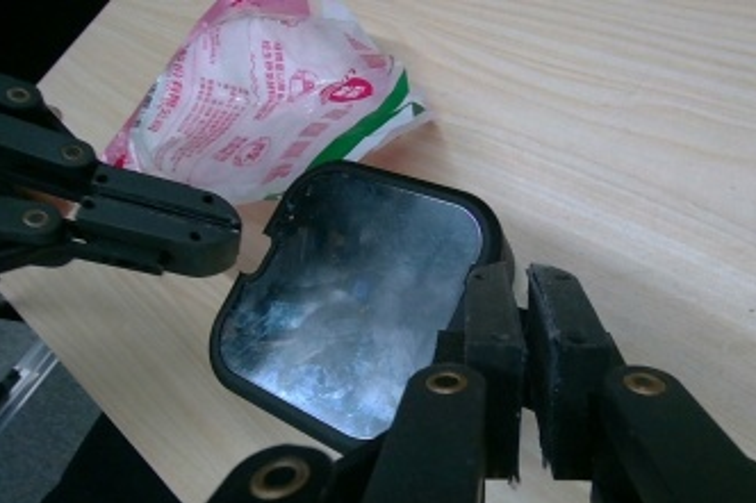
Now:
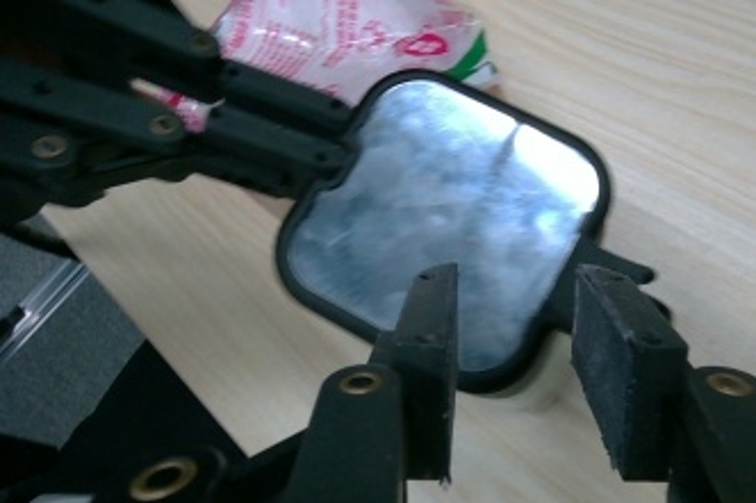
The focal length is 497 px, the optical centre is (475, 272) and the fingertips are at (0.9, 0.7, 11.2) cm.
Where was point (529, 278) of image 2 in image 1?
[419, 339]
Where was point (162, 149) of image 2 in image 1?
[35, 240]
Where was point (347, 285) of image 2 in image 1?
[264, 367]
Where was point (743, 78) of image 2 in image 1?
[673, 93]
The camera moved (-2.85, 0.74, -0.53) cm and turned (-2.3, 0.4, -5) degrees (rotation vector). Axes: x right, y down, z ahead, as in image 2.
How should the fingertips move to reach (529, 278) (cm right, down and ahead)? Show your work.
Match in image 1: (419, 339)
Lens distortion: small
With the camera's turn undone = (419, 339) rotated by (2.3, -0.4, 5) degrees = (411, 314)
Parallax in x = 411 - 529 = -118 px
Pixels from centre = 411 - 475 = -64 px
Depth = (focal length * move right - pixels from centre * move ahead) / parallax = (497 * (-2.85) - (-64) * (-0.53)) / (-118) = (-1416.45 - 33.92) / (-118) = -1450.37 / (-118) = 12.3 cm
Right of the camera = (x - centre x) * depth / focal length = (529 - 475) * 12.3 / 497 = 1.3 cm
Down from the camera = (y - centre y) * depth / focal length = (278 - 272) * 12.3 / 497 = 0.1 cm
From the fingertips = (right, down, depth) - fingertips = (1.3, 0.1, 12.3) - (0.9, 0.7, 11.2) = (0.4, -0.6, 1.1) cm
Would closing now pinch that exact spot? maybe
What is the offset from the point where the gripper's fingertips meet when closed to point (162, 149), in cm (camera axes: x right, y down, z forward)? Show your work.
Match in image 1: (35, 240)
Lens distortion: small
With the camera's turn undone = (35, 240) rotated by (2.3, -0.4, 5) degrees = (32, 181)
Parallax in x = 32 - 162 = -130 px
Pixels from centre = 32 - 475 = -443 px
Depth = (focal length * move right - pixels from centre * move ahead) / parallax = (497 * (-2.85) - (-443) * (-0.53)) / (-130) = (-1416.45 - 234.79) / (-130) = -1651.24 / (-130) = 12.7 cm
Right of the camera = (x - centre x) * depth / focal length = (162 - 475) * 12.7 / 497 = -8.0 cm
Down from the camera = (y - centre y) * depth / focal length = (149 - 272) * 12.7 / 497 = -3.1 cm
From the fingertips = (right, down, depth) - fingertips = (-8.0, -3.1, 12.7) - (0.9, 0.7, 11.2) = (-8.9, -3.8, 1.5) cm
Would closing now pinch that exact spot? no
